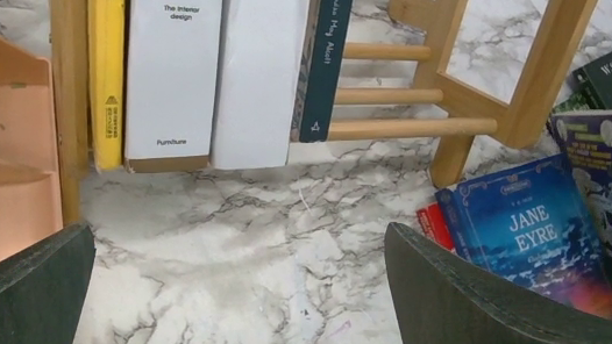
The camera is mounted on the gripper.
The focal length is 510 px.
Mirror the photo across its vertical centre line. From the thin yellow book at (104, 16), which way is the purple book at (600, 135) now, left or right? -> left
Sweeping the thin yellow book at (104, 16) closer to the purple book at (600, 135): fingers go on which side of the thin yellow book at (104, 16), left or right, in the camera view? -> left
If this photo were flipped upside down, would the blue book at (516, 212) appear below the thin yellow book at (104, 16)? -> no
